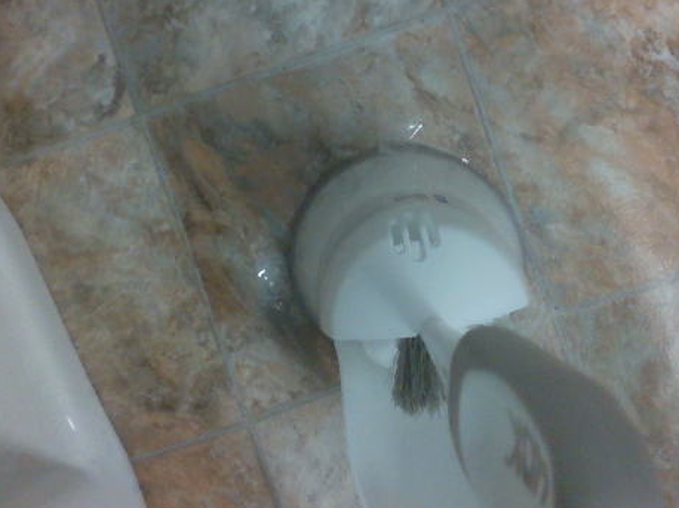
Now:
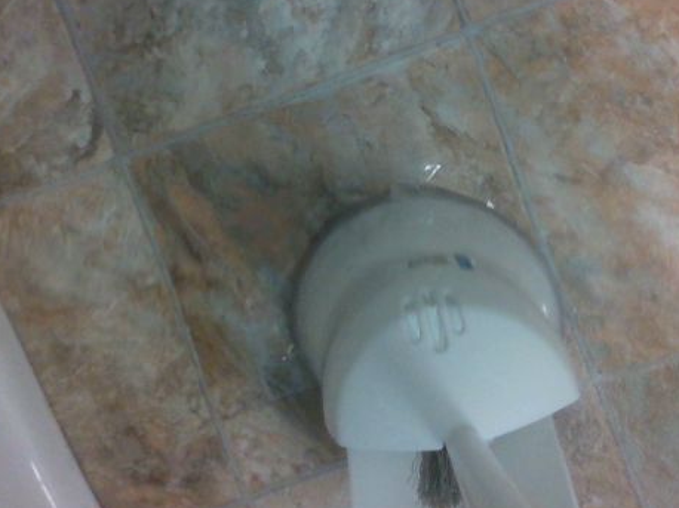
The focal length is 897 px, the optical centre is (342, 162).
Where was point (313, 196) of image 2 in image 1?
[311, 152]
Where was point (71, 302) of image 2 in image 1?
[94, 245]
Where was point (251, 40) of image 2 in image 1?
[259, 14]
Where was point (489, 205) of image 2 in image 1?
[464, 160]
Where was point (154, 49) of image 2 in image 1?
[173, 20]
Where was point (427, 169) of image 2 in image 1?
[411, 128]
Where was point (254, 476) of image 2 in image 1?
[255, 401]
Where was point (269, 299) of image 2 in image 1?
[270, 244]
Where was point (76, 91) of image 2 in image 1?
[102, 55]
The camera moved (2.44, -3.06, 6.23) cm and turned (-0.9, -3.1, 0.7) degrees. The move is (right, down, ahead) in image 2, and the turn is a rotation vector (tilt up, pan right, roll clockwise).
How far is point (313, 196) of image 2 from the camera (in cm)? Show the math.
In image 1: (311, 152)
Lens distortion: small
Corrected for the turn = (311, 152) rotated by (0.9, 3.1, -0.7) degrees = (359, 138)
Disparity in y = 138 − 196 = -58 px
Pixels from centre = 138 − 162 = -24 px
Depth = (focal length × move down − pixels from centre × move ahead) ÷ disparity = (897 × (-3.06) − (-24) × 6.23) ÷ (-58) = (-2744.82 − (-149.52)) ÷ (-58) = -2595.3 ÷ (-58) = 44.7 cm
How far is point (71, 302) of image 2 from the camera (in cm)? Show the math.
In image 1: (94, 245)
Lens distortion: small
Corrected for the turn = (94, 245) rotated by (0.9, 3.1, -0.7) degrees = (147, 232)
Disparity in x = 147 − 71 = 76 px
Pixels from centre = 147 − 342 = -195 px
Depth = (focal length × move right − pixels from centre × move ahead) ÷ disparity = (897 × 2.44 − (-195) × 6.23) ÷ 76 = (2188.68 − (-1214.85)) ÷ 76 = 3403.53 ÷ 76 = 44.8 cm
